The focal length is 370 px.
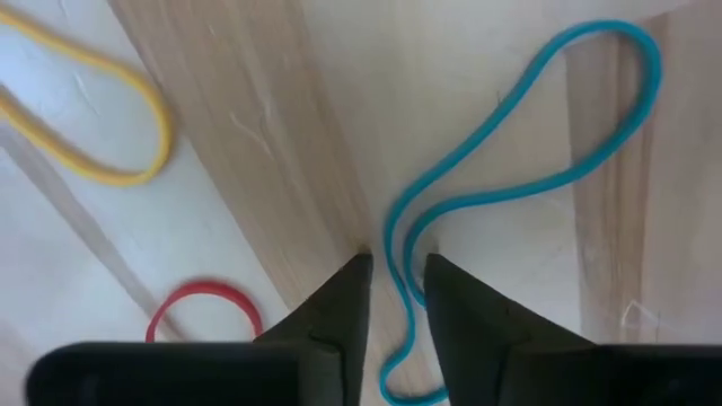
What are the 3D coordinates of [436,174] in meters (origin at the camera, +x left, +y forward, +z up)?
(-0.017, 0.085, 0.008)

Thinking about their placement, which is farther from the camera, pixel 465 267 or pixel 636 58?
pixel 465 267

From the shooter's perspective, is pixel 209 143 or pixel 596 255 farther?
pixel 596 255

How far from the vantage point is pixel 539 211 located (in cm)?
9.2

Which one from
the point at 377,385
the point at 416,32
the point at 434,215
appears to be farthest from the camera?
the point at 377,385

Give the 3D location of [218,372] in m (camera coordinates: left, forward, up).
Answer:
(0.014, 0.035, -0.016)

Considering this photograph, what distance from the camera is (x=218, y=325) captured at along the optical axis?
0.346 feet

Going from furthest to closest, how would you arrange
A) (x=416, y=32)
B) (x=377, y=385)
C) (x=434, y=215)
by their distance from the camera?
1. (x=377, y=385)
2. (x=434, y=215)
3. (x=416, y=32)

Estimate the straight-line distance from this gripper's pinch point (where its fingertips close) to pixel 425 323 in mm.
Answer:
19

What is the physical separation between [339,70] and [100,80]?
0.047 metres

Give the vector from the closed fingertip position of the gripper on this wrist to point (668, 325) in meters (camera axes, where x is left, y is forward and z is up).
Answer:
(-0.088, 0.008, -0.020)

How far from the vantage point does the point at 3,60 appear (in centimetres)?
6.8

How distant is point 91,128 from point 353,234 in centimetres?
6.1

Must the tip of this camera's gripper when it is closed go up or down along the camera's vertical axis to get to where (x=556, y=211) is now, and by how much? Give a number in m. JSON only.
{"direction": "up", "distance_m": 0.017}

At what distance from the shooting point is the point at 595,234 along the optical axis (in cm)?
9.6

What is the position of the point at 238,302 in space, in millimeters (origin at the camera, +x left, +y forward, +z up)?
(34, 100, -26)

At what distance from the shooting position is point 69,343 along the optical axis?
10.5 cm

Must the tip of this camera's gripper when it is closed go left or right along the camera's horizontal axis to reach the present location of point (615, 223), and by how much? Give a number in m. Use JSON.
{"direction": "right", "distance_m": 0.056}

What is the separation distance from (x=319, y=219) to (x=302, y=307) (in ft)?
0.081

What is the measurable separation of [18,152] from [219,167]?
42mm

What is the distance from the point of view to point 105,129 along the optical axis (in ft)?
0.248

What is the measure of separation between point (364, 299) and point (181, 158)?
5.1cm

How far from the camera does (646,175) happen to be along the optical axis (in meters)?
0.088

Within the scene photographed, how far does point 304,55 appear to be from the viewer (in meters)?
0.070

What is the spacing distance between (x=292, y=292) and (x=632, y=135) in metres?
0.092

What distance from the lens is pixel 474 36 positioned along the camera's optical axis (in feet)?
0.230

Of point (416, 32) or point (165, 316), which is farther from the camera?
point (165, 316)
